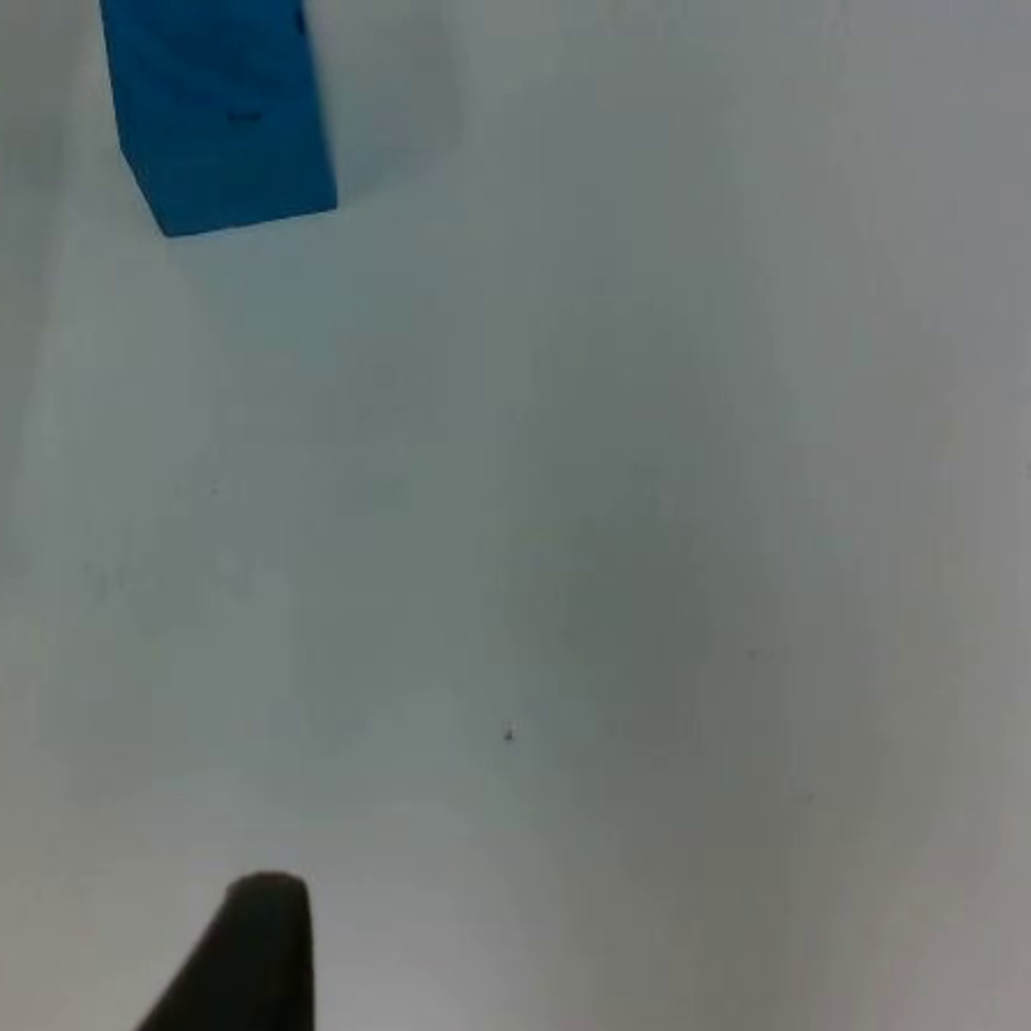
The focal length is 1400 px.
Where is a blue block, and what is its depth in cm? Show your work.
Location: (222, 137)
Edges: (119, 122), (317, 87)
Apparent size = √((317 - 119)² + (122 - 87)²) = 201 px
Real size ≈ 4.9 cm
Depth = focal length · real size / apparent size = 1400 · 4.9 / 201 = 34.1 cm
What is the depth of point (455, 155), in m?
0.389
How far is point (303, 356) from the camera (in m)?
0.380
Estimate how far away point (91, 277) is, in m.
0.389
